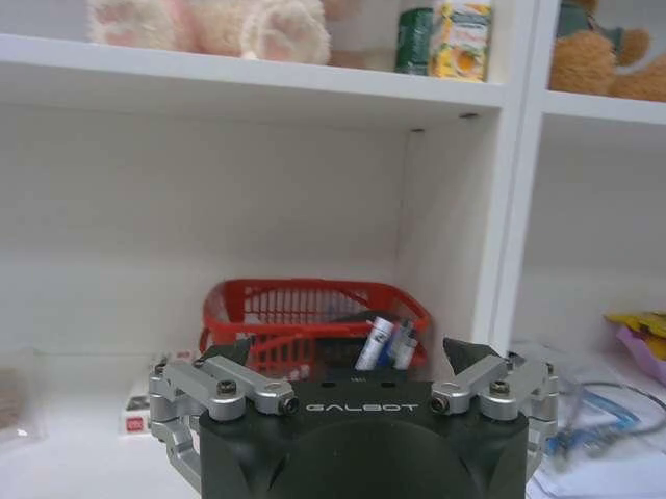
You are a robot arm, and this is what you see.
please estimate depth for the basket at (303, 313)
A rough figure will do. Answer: 23 inches
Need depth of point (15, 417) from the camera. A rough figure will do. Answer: 16 inches
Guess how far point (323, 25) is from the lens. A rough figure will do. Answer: 13 inches
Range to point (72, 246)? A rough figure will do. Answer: 21 inches
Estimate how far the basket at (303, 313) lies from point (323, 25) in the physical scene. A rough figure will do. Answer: 15 inches
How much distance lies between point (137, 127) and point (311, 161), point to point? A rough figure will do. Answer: 9 inches
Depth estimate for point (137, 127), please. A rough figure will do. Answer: 20 inches
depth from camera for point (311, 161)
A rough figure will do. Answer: 22 inches
